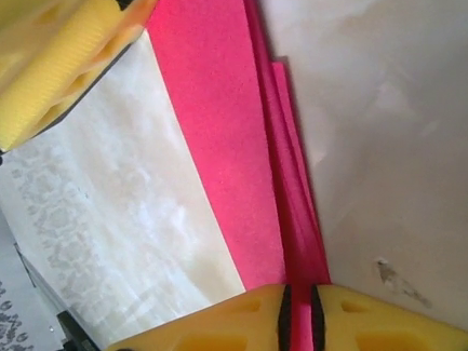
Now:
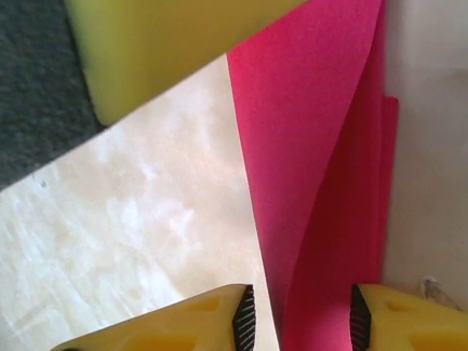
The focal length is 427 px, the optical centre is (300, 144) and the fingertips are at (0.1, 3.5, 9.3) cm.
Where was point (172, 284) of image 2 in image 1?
[189, 278]
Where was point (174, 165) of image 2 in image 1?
[160, 165]
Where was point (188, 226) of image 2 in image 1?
[185, 222]
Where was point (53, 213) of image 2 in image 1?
[100, 221]
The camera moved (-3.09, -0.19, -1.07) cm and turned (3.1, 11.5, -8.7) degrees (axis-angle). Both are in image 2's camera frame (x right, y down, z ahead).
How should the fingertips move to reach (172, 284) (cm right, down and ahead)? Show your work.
Same point in image 1: (189, 278)
Lens distortion: small
Without the rotation = (189, 278) rotated by (-3.1, -11.5, 8.7) degrees = (65, 289)
Shift in x = 65 - 172 = -107 px
Pixels from centre = 65 - 300 = -235 px
Depth = (focal length * move right - pixels from centre * move ahead) / shift = (427 * (-3.09) - (-235) * (-1.07)) / (-107) = (-1319.43 - 251.45) / (-107) = -1570.88 / (-107) = 14.7 cm
Right of the camera = (x - centre x) * depth / focal length = (172 - 300) * 14.7 / 427 = -4.4 cm
Down from the camera = (y - centre y) * depth / focal length = (284 - 144) * 14.7 / 427 = 4.8 cm
Offset = (right, down, depth) - fingertips = (-4.4, 4.8, 14.7) - (0.1, 3.5, 9.3) = (-4.5, 1.3, 5.4) cm
Between the fingers? no
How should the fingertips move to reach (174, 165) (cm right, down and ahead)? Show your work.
Same point in image 1: (160, 165)
Lens distortion: small
Without the rotation = (160, 165) rotated by (-3.1, -11.5, 8.7) degrees = (53, 161)
Shift in x = 53 - 174 = -121 px
Pixels from centre = 53 - 300 = -247 px
Depth = (focal length * move right - pixels from centre * move ahead) / shift = (427 * (-3.09) - (-247) * (-1.07)) / (-121) = (-1319.43 - 264.29) / (-121) = -1583.72 / (-121) = 13.1 cm
Right of the camera = (x - centre x) * depth / focal length = (174 - 300) * 13.1 / 427 = -3.9 cm
Down from the camera = (y - centre y) * depth / focal length = (165 - 144) * 13.1 / 427 = 0.6 cm
Offset = (right, down, depth) - fingertips = (-3.9, 0.6, 13.1) - (0.1, 3.5, 9.3) = (-4.0, -2.9, 3.8) cm
Between the fingers? no
